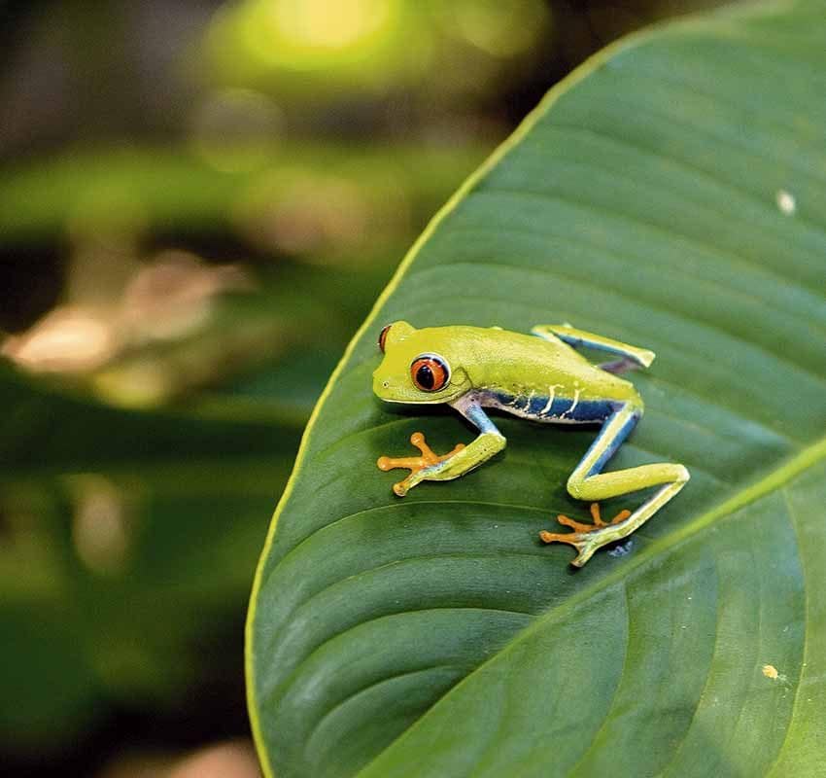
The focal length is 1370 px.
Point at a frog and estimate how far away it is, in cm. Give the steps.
Pixel: (530, 397)
Edge pixels: (378, 341), (684, 484)
Size in pixels = sqrt((684 - 378)^2 + (484 - 341)^2) = 338 px
True size ≈ 6.2 cm
Distance = focal length * true size / size in pixels = 1370 * 6.2 / 338 = 25.1 cm
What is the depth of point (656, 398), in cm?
26.0
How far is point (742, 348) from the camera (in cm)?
26.3
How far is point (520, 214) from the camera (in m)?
0.262
